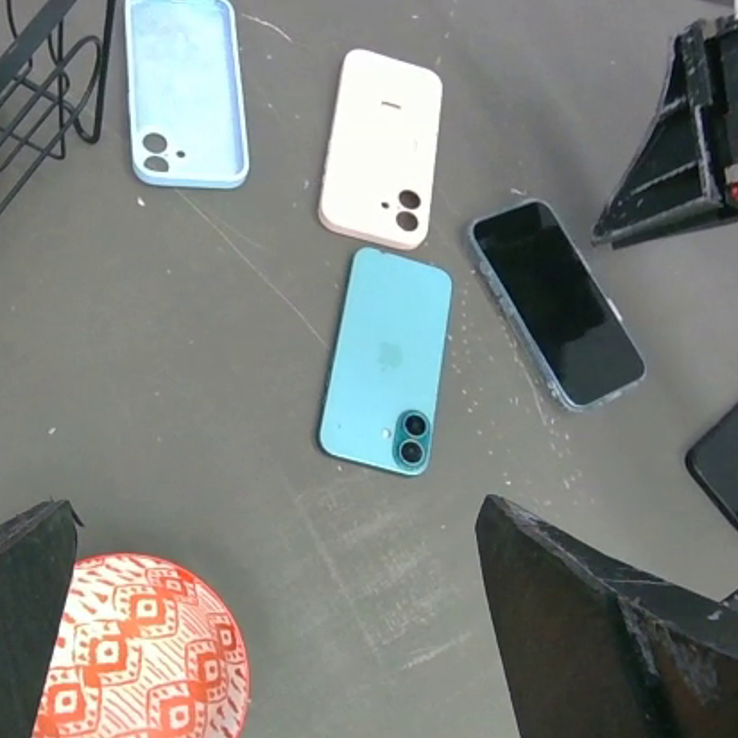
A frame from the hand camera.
Operator: in the image, relative to the red patterned bowl near (142,712), is the teal phone left or right?
Robot: right
Operator: I need the image direction: is the red patterned bowl near (142,712) up or down from the teal phone in this shot?
Robot: down
Operator: In the direction the gripper is pointing, would moving 2 cm take the fingertips beyond the red patterned bowl near (142,712)? Write 1 for yes and 0 for no.
Robot: 0
